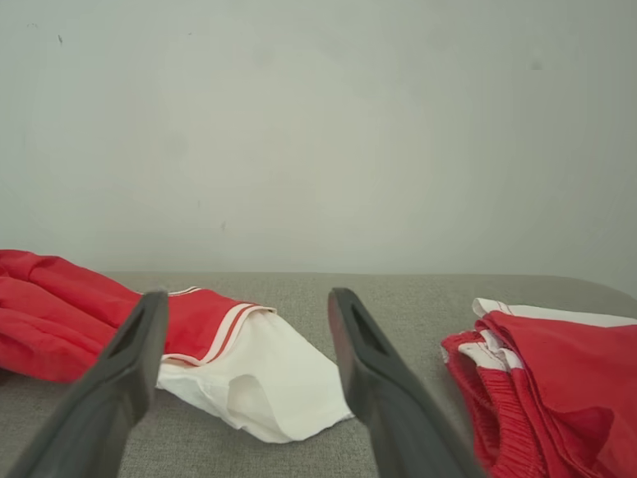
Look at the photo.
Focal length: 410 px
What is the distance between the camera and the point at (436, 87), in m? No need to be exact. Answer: Approx. 0.50 m.
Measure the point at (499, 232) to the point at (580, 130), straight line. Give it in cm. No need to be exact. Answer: Approx. 15 cm.
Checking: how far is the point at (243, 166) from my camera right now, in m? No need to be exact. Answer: Approx. 0.52 m.
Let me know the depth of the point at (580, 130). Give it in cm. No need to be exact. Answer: Approx. 53 cm.
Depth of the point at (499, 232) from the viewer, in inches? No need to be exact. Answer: Approx. 23 in.
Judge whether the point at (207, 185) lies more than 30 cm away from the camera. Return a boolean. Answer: True
